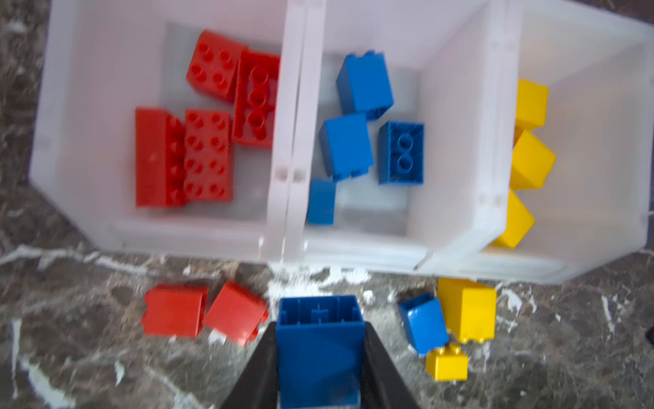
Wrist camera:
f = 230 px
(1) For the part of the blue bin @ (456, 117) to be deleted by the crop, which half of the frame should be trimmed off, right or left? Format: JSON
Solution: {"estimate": "right"}
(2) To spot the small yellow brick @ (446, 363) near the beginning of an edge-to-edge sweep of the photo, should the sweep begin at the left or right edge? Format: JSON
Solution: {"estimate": "right"}
